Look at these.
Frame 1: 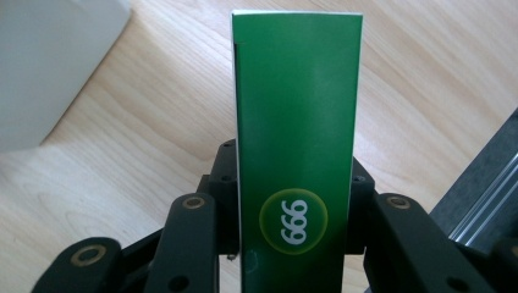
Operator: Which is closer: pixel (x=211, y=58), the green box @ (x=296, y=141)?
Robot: Should be the green box @ (x=296, y=141).
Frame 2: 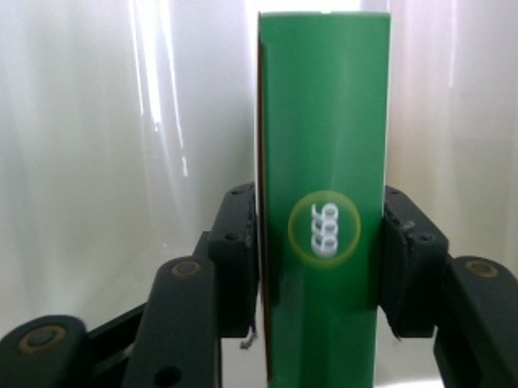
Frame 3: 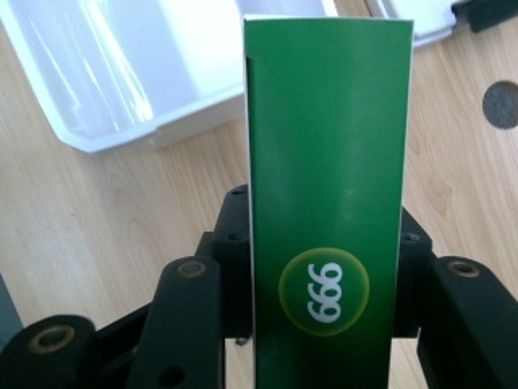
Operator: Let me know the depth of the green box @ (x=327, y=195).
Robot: Approximately 6.7 centimeters.
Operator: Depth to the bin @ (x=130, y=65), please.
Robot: The camera is 32.5 centimeters from the bin @ (x=130, y=65).
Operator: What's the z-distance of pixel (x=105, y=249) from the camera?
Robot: About 33.3 centimeters from the camera.
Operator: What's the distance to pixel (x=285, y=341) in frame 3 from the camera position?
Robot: It's 7.5 centimeters away.
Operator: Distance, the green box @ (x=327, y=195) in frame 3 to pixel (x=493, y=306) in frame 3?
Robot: It comes to 3.5 centimeters.
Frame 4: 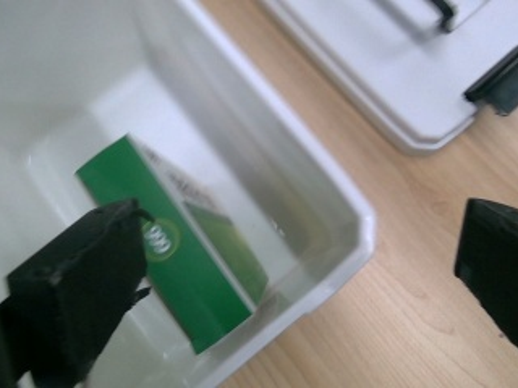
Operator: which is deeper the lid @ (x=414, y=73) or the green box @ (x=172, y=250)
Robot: The lid, by depth.
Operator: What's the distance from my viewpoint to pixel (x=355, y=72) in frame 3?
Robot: I'd say 6.1 centimeters.
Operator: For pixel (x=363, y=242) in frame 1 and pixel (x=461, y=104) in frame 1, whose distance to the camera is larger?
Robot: My answer is pixel (x=461, y=104) in frame 1.
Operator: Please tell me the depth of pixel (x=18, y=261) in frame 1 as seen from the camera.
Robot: Around 24.3 centimeters.
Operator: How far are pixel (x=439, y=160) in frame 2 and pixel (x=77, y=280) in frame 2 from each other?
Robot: My estimate is 24.8 centimeters.
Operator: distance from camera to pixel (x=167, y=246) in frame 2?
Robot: Close to 23.1 centimeters.
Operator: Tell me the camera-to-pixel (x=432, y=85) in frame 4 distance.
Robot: I'd estimate 27.0 centimeters.
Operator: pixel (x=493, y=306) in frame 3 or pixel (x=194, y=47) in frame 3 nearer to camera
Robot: Pixel (x=493, y=306) in frame 3 is closer.
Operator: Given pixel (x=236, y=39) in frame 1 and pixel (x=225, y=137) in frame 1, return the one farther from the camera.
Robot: That's pixel (x=225, y=137) in frame 1.
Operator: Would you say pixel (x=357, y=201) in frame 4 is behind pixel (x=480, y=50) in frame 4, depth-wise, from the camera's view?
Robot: No.
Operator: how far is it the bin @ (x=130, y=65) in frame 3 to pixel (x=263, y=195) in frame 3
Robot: They're about 30.6 centimeters apart.
